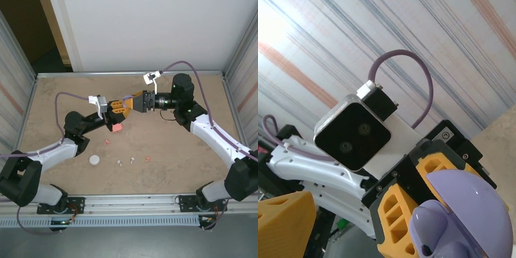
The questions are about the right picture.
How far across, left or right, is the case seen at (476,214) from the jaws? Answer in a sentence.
The lateral shift required before the jaws line up with the case seen at (476,214) is 20 millimetres to the right.
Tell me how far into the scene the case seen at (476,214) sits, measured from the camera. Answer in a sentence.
Measured from the camera, the case seen at (476,214) is 73 millimetres away.
